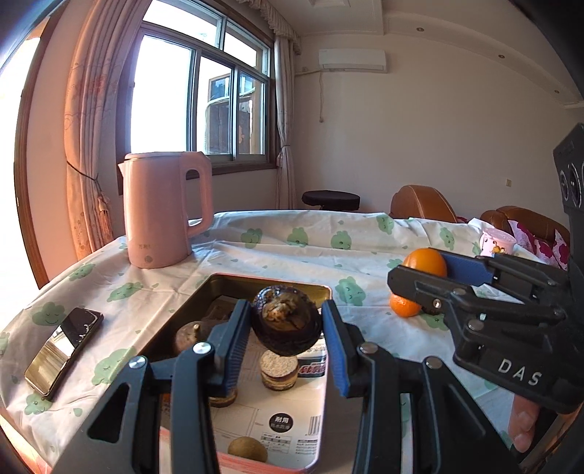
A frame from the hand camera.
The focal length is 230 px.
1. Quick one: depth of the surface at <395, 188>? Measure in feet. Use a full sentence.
The distance between the lens and the surface at <395, 188> is 7.4 feet.
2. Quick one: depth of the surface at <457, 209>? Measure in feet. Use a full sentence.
The distance between the lens and the surface at <457, 209> is 6.6 feet.
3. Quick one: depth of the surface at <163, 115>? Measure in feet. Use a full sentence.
The distance between the lens and the surface at <163, 115> is 3.5 feet.
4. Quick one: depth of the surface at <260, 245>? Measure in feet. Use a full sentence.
The distance between the lens and the surface at <260, 245> is 1.5 feet.
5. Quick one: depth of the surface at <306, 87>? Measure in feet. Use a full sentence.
The distance between the lens and the surface at <306, 87> is 7.2 feet.
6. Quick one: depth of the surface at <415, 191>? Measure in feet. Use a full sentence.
The distance between the lens and the surface at <415, 191> is 4.4 feet.
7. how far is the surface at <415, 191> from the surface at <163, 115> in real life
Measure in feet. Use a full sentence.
Between the surface at <163, 115> and the surface at <415, 191>, the distance is 5.8 feet.
